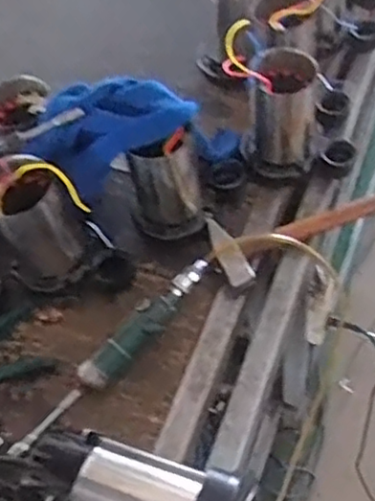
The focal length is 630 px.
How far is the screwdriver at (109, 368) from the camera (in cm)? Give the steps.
Edges: (211, 256), (13, 455)
Real size parallel to the image plane ≈ 35.3 cm
Apparent size = √((211 - 13)² + (455 - 256)²) = 281 px
Distance from the camera = focal length · real size / apparent size = 630 · 35.3 / 281 = 79.1 cm
